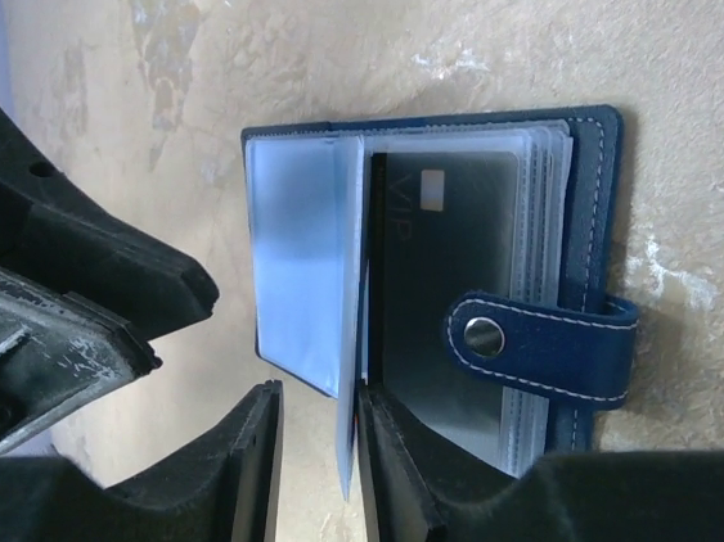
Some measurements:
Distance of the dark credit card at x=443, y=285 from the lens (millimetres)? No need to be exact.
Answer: 167 mm
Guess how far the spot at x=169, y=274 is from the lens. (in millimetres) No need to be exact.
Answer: 139 mm
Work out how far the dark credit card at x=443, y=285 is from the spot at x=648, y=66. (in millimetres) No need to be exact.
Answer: 76 mm
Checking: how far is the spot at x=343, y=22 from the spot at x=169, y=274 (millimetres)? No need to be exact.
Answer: 113 mm
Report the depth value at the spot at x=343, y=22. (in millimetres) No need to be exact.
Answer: 195 mm
